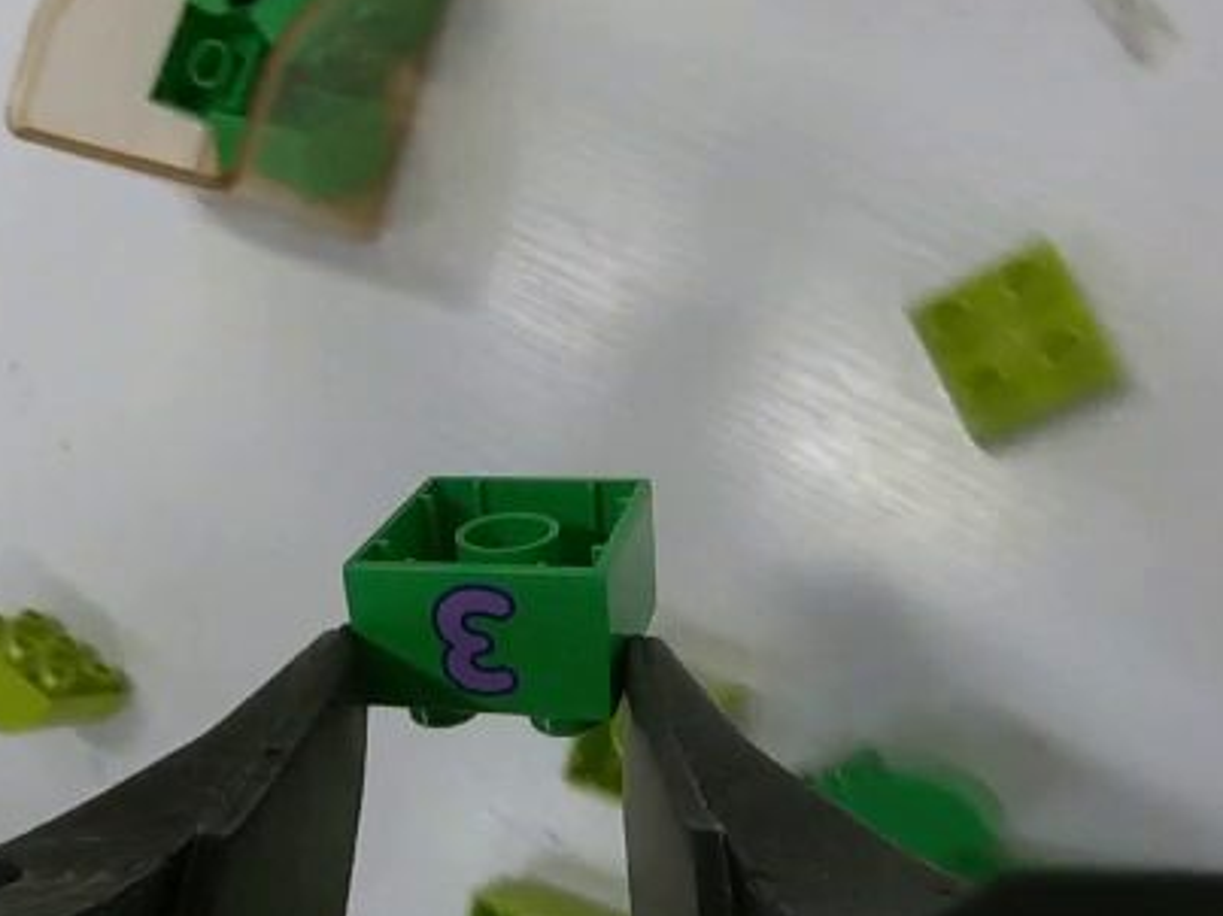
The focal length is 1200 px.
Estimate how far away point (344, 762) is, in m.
0.127
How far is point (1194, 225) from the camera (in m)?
0.247
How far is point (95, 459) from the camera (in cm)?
37.0
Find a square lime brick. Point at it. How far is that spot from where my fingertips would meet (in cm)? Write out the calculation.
Where the fingertips would meet: pixel (492, 663), depth ≈ 14.9 cm
Square lime brick: pixel (1021, 353), depth ≈ 24.1 cm
Forward = object depth - fingertip depth = 24.1 - 14.9 = 9.2 cm
Right of the fingertips ≈ 10.4 cm
Down from the fingertips ≈ -5.1 cm
Straight-line distance = √(forward² + right² + down²) = √(9.2² + 10.4² + (-5.1)²) = 14.8 cm
